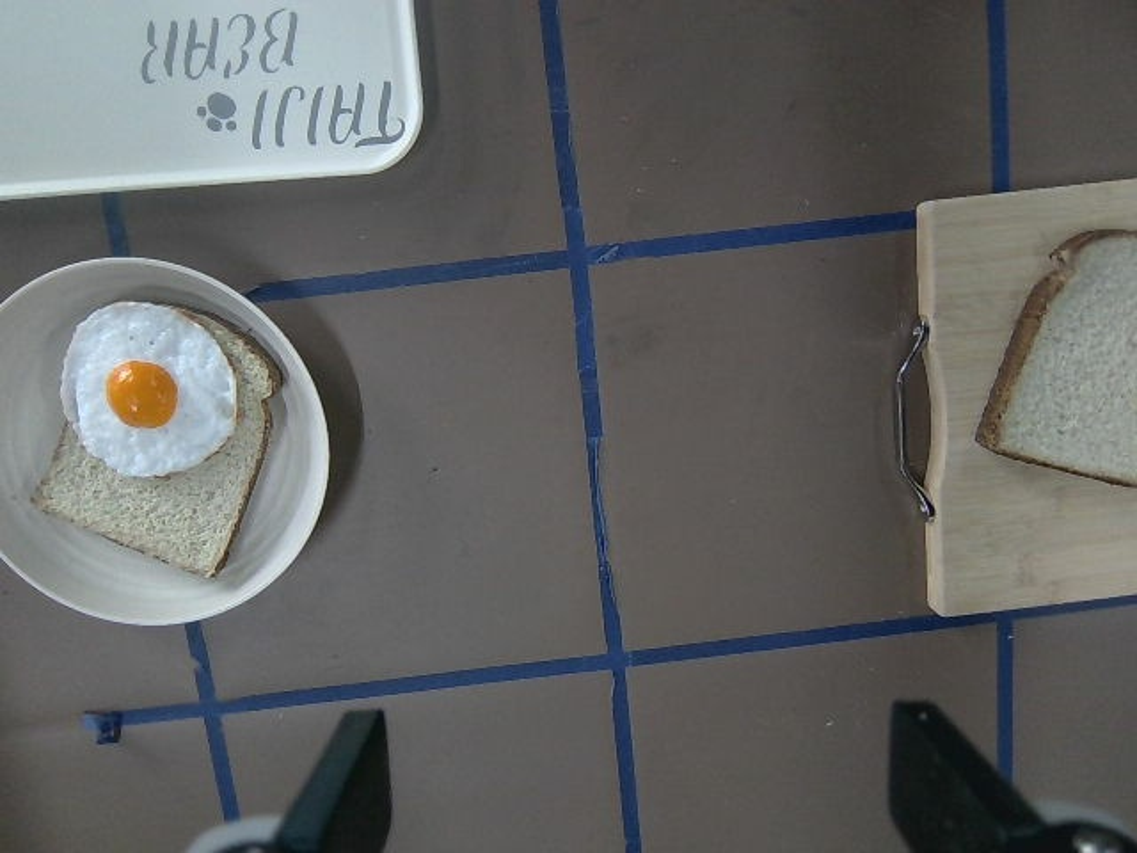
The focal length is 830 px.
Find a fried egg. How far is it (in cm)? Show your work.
Pixel: (148, 390)
Edge pixels: (61, 389), (235, 389)
Size in pixels = 235 − 61 = 174 px
Physical size ≈ 9.1 cm
Depth = focal length × physical size ÷ size in pixels = 830 × 9.1 ÷ 174 = 43.4 cm
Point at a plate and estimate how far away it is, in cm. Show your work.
Pixel: (77, 567)
Edge pixels: (164, 262), (164, 624)
Size in pixels = 624 − 262 = 362 px
Physical size ≈ 19.7 cm
Depth = focal length × physical size ÷ size in pixels = 830 × 19.7 ÷ 362 = 45.2 cm
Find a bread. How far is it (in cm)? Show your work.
Pixel: (1059, 409)
Edge pixels: (1056, 249), (1056, 468)
Size in pixels = 468 − 249 = 219 px
Physical size ≈ 11.9 cm
Depth = focal length × physical size ÷ size in pixels = 830 × 11.9 ÷ 219 = 45.1 cm
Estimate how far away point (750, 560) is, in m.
0.48
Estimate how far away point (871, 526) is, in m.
0.48
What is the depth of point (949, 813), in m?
0.12
